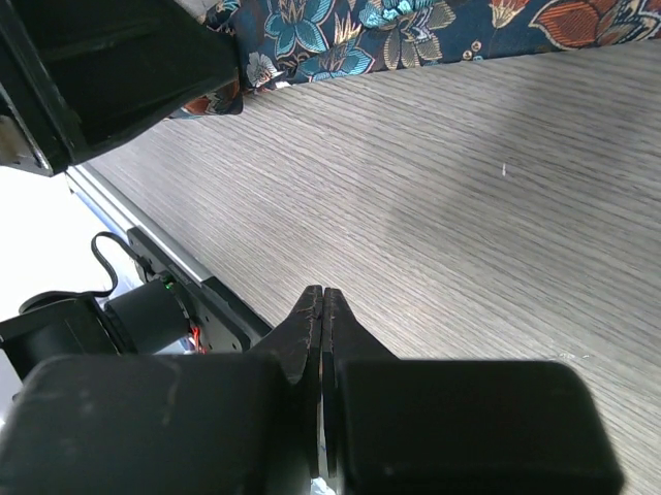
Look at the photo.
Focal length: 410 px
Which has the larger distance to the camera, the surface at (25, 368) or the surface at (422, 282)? the surface at (25, 368)
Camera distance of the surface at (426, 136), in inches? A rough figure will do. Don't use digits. six inches
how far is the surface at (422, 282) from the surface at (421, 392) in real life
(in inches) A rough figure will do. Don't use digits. six inches
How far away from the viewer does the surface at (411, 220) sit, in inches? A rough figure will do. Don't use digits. seven inches
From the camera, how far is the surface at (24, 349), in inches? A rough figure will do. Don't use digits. eleven inches
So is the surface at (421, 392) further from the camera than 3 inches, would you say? no
